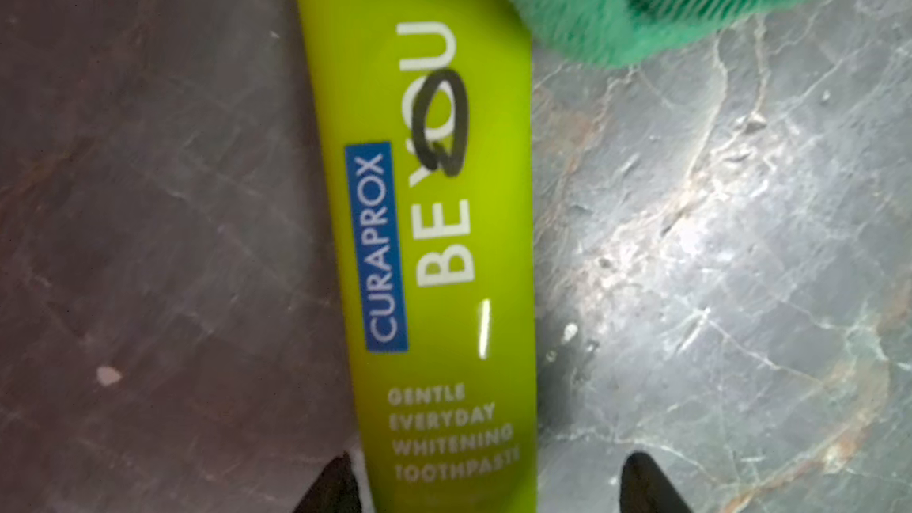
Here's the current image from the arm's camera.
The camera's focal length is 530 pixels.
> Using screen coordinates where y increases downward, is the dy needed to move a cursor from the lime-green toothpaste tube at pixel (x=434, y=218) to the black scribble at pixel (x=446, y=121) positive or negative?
Negative
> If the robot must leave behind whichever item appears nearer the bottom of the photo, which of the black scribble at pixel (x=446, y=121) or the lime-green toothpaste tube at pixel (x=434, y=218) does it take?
The black scribble
